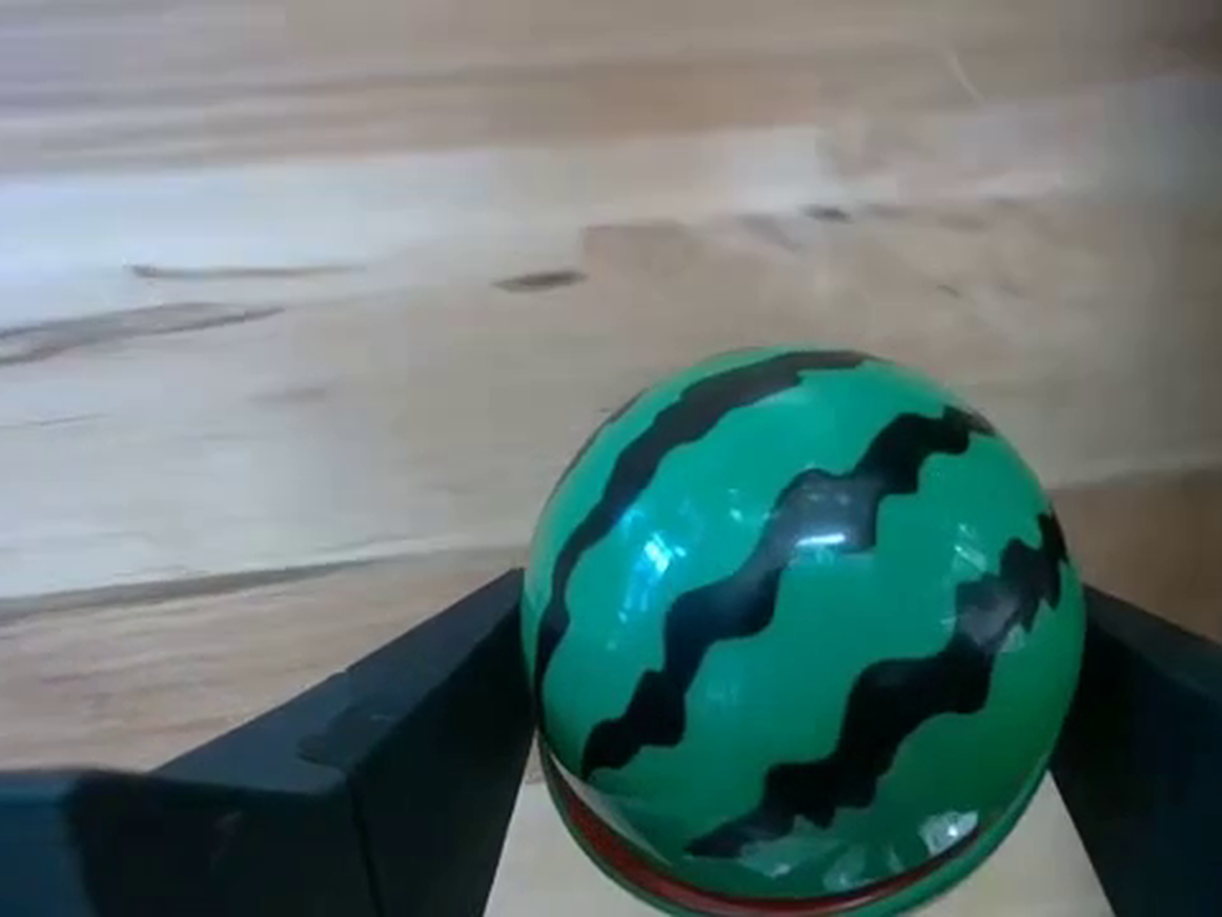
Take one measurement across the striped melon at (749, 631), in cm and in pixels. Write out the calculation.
Actual size ~ 5.3 cm
Edges: (523, 631), (1083, 631)
Size in pixels = 1083 - 523 = 560 px
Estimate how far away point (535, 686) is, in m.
0.080
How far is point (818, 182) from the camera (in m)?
0.112
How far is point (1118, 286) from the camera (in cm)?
12.3
